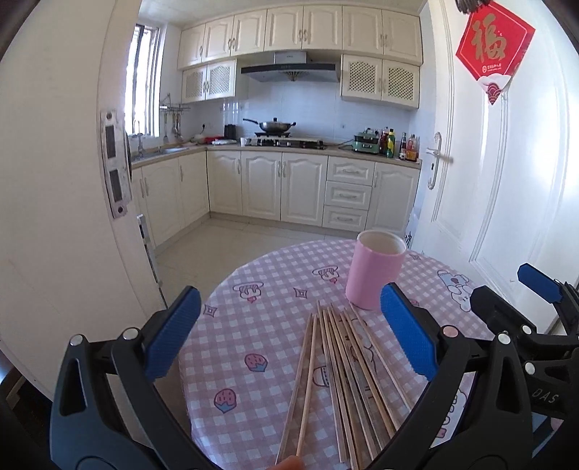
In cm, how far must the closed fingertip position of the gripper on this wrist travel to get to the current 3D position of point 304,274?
29.5

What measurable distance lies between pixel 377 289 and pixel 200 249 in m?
1.699

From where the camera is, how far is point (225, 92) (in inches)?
79.45

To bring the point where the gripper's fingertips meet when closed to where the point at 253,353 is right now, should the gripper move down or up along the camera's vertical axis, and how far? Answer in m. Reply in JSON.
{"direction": "down", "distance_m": 0.134}

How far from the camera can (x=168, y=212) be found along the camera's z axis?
5.513 feet

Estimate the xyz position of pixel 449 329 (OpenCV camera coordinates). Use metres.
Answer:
(0.062, 0.042, 0.064)

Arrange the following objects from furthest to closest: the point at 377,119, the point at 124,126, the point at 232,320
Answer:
the point at 377,119, the point at 232,320, the point at 124,126

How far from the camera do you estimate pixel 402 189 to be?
1751 mm

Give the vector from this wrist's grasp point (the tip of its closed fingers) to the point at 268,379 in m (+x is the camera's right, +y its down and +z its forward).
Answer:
(-0.027, 0.151, 0.086)

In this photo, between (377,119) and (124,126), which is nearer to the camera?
(124,126)

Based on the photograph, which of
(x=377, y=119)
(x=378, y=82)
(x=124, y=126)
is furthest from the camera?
(x=377, y=119)

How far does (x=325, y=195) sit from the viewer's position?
1.961 meters

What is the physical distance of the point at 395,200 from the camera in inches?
71.12

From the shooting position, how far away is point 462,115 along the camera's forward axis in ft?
1.821

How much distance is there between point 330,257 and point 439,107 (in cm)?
81.0

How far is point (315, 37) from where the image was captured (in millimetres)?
1509

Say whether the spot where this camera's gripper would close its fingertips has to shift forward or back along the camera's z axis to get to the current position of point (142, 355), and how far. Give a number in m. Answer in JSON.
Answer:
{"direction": "back", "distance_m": 0.073}

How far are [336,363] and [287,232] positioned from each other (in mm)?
1882

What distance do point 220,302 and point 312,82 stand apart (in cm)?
236.7

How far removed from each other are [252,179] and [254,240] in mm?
573

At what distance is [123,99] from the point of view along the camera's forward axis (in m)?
0.197

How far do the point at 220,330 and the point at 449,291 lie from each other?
1.398ft

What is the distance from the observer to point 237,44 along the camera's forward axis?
1673mm

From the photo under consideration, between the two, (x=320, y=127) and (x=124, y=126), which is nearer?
(x=124, y=126)

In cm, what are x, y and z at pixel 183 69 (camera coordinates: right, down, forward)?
(-126.9, -180.3, 193.9)

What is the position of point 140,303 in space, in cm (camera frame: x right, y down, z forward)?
(-23.4, 12.5, 27.3)

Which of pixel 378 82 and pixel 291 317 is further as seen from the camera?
pixel 378 82
